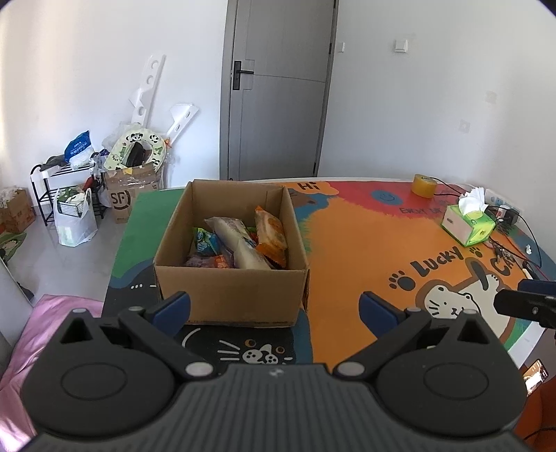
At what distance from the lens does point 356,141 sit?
165.7 centimetres

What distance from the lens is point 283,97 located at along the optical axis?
184.7 cm

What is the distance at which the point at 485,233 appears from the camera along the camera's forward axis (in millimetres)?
487

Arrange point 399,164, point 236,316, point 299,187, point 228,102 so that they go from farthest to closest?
point 228,102 → point 399,164 → point 299,187 → point 236,316

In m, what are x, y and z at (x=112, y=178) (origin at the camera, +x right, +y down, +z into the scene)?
(-1.099, -0.365, 1.462)

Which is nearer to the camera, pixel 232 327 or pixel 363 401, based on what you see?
pixel 363 401

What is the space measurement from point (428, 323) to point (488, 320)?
1.295 feet

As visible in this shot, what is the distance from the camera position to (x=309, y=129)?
6.757 feet

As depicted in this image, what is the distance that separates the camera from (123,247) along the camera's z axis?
15.62 inches

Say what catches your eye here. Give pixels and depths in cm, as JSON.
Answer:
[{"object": "cardboard box", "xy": [229, 292], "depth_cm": 24.6}]

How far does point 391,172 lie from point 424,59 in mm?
692

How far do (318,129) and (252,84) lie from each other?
0.686 meters

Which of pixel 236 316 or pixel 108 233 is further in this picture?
pixel 108 233

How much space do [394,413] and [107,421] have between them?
62 millimetres

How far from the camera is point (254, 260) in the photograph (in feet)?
0.972

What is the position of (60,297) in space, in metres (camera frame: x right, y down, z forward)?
(-0.649, 0.197, 0.560)

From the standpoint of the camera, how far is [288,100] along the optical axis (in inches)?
73.60

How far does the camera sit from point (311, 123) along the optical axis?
2035 millimetres
